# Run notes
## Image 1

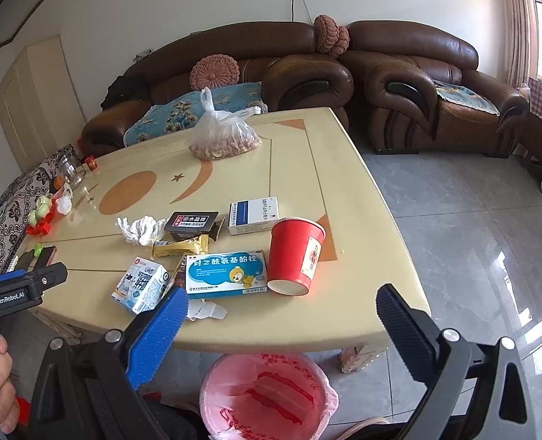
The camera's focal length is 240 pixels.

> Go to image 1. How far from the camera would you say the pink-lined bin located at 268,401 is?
20.6 inches
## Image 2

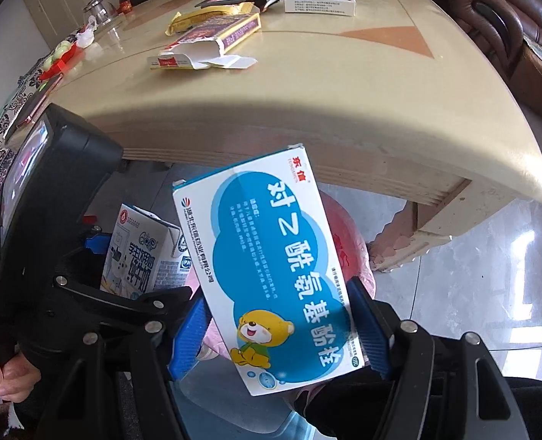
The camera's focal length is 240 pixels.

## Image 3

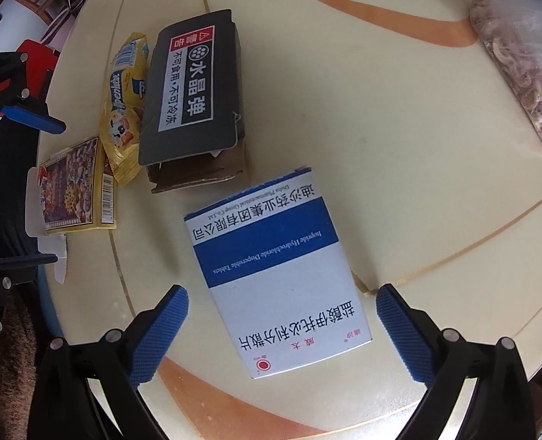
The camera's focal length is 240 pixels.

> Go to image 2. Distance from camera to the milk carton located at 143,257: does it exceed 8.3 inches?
nope
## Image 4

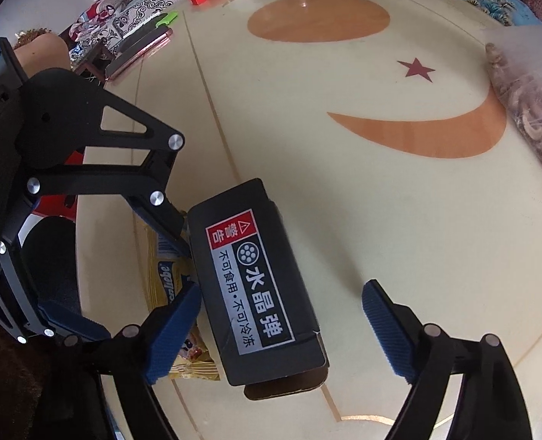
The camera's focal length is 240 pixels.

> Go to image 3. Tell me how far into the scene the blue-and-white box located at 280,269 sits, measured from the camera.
3.7 inches
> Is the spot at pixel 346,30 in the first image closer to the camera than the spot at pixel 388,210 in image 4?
nope
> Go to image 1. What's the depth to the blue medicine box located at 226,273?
11.8 inches
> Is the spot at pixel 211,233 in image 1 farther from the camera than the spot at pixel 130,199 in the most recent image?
yep
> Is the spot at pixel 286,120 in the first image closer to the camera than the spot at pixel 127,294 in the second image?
nope
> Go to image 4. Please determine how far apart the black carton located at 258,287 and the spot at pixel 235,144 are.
4.4 inches
